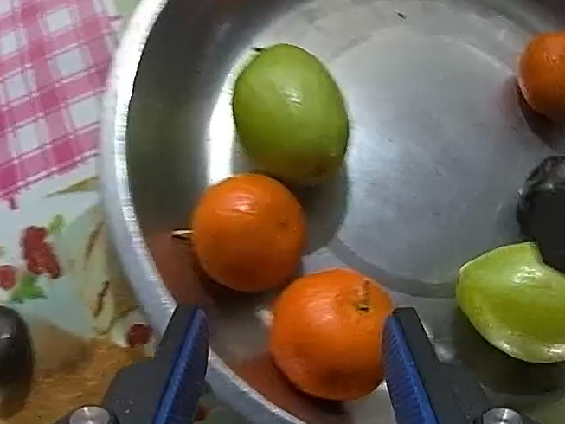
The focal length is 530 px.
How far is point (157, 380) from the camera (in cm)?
8.6
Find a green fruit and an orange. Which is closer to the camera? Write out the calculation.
Green fruit: pixel (287, 103), depth ≈ 16.0 cm
Orange: pixel (325, 318), depth ≈ 13.9 cm
Compare the depths: 13.9 < 16.0
Closer: orange
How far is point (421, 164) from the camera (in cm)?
19.2
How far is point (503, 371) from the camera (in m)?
0.163
